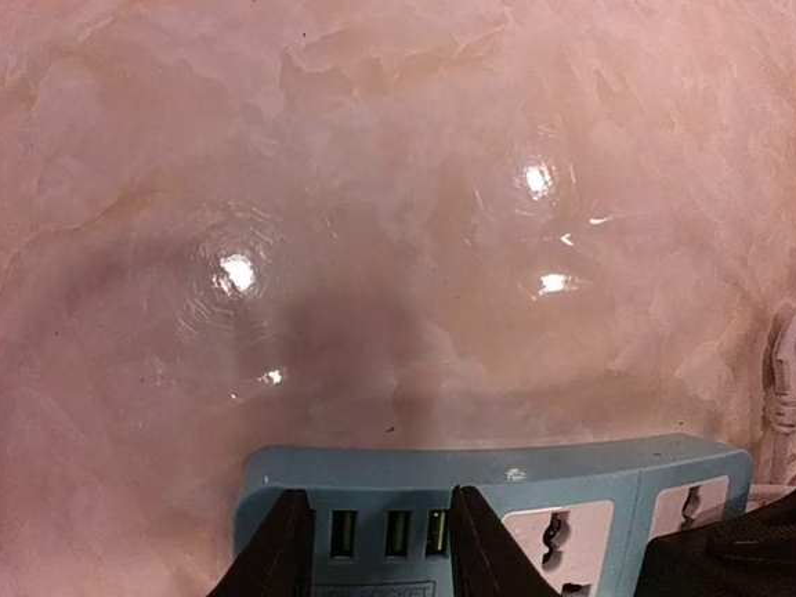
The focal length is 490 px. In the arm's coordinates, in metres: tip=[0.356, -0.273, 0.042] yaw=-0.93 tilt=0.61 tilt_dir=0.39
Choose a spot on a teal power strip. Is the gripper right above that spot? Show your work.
Teal power strip: at (618, 494)
Going straight down, the gripper lands at: (377, 503)
Offset right in the image ≈ 0.064 m
Offset up in the image ≈ -0.009 m
Image right, in the arm's axes = (cos(yaw), sin(yaw)) = (cos(-0.93), sin(-0.93)) = (0.598, -0.802)
Image up, in the arm's axes = (-sin(yaw), cos(yaw)) = (0.802, 0.598)
Move = offset right × image right + offset up × image up = 0.064 × (0.598, -0.802) + (-0.009) × (0.802, 0.598) = (0.031, -0.057) m
Target = tip + move = (0.356, -0.273) + (0.031, -0.057) = (0.387, -0.330) m
Distance to move = √(0.031² + (-0.057)²) = 0.065 m
Lined up (within 0.02 m)? 0.065 ≥ 0.02, so no
